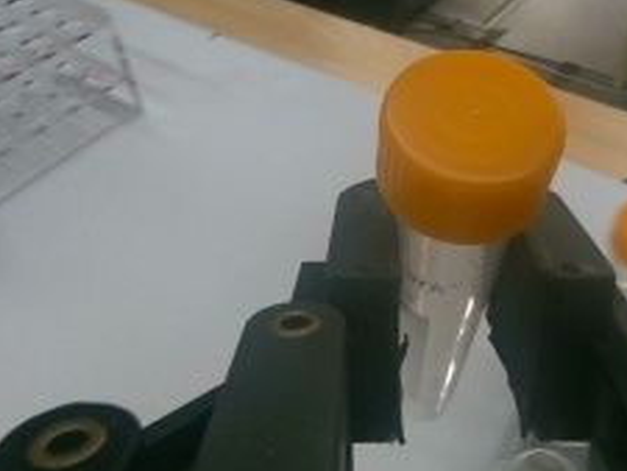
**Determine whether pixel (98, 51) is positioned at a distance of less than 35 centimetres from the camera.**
Nope.

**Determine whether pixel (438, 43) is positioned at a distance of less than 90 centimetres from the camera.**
Nope.

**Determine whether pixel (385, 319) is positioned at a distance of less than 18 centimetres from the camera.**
Yep.

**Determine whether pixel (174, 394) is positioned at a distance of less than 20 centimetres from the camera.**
Nope.

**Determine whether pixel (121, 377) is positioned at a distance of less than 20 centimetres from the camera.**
Nope.

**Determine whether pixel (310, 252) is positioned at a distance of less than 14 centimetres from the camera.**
Nope.

